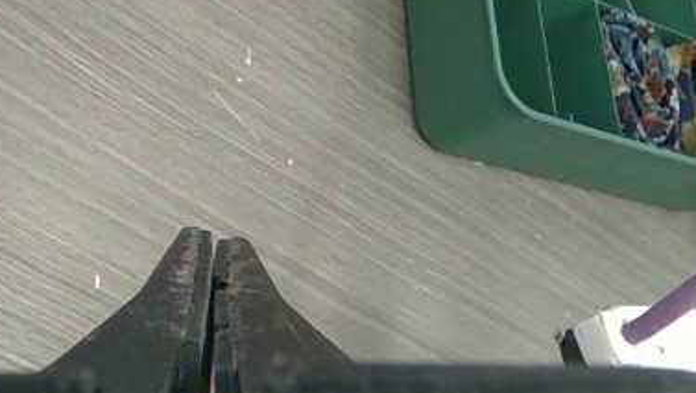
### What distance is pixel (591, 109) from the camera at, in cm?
55.0

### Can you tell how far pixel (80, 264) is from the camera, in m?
0.367

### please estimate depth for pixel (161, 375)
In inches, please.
3.2

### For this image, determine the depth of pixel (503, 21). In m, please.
0.545

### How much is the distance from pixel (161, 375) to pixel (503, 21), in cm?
49.9

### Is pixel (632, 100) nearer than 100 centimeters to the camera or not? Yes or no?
Yes.

